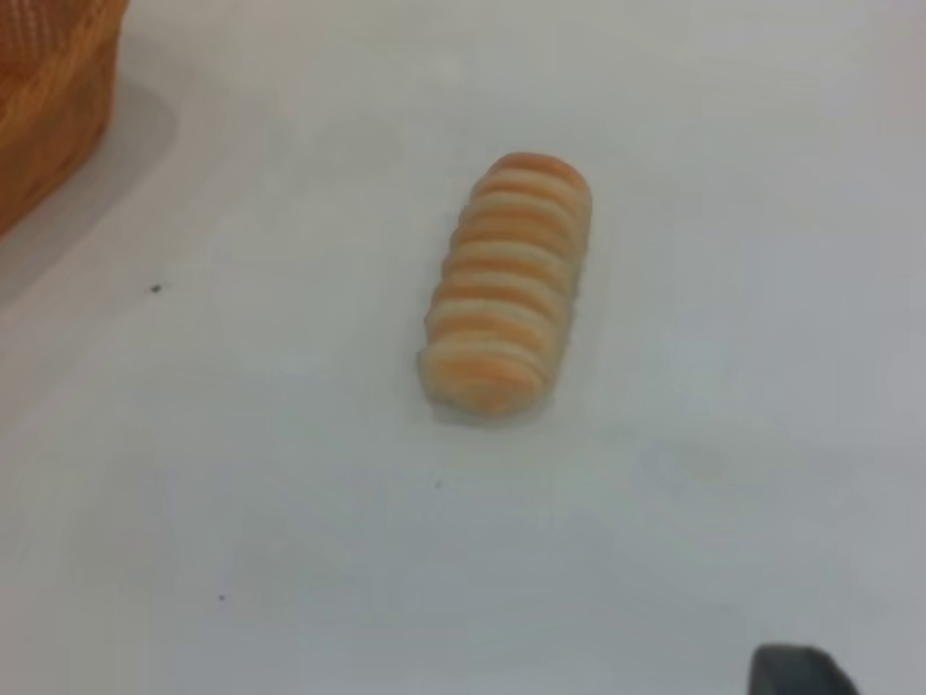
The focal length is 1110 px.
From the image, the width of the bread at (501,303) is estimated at 62 millimeters.
